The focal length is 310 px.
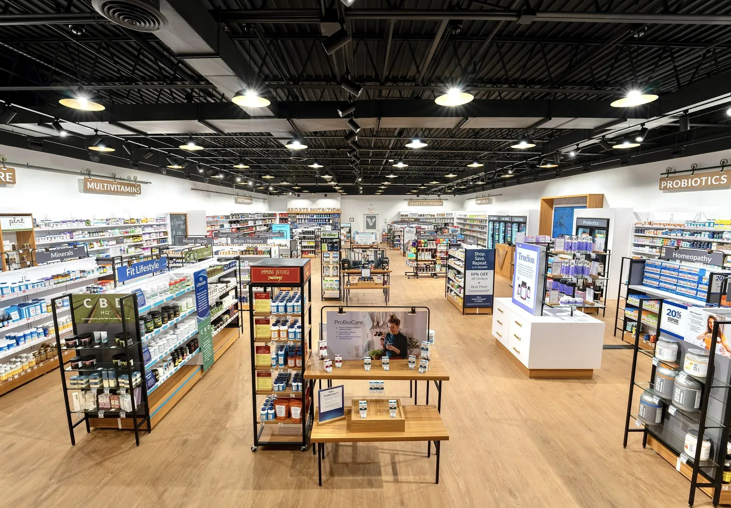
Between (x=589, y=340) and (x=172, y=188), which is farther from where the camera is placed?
(x=172, y=188)

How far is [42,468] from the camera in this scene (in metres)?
3.47

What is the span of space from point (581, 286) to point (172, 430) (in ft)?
24.1

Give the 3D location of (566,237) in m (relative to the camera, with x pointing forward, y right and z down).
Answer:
(6.52, 4.17, -0.34)

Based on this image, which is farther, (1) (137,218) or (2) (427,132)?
(1) (137,218)

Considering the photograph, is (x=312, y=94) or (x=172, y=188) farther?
(x=172, y=188)

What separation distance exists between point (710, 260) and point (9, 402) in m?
12.7

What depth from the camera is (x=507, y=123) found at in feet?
22.9

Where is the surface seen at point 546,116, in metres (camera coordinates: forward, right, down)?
(6.53, 3.77, -2.86)

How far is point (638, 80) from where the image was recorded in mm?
5691

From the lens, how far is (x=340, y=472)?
133 inches

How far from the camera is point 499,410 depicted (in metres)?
4.56

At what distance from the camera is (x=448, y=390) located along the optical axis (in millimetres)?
5102

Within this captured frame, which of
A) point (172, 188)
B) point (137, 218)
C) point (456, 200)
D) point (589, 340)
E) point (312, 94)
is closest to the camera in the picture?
point (589, 340)

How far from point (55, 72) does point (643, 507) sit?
450 inches

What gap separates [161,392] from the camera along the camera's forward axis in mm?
4539

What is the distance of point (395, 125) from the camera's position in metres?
7.36

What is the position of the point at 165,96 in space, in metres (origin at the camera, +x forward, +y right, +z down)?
(7.74, -4.93, -3.88)

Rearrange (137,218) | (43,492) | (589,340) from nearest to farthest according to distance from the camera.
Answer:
(43,492) → (589,340) → (137,218)

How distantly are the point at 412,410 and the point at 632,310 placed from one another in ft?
22.0

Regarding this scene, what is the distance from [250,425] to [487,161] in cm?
1174

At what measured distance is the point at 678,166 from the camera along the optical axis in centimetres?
964

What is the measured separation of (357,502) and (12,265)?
433 inches
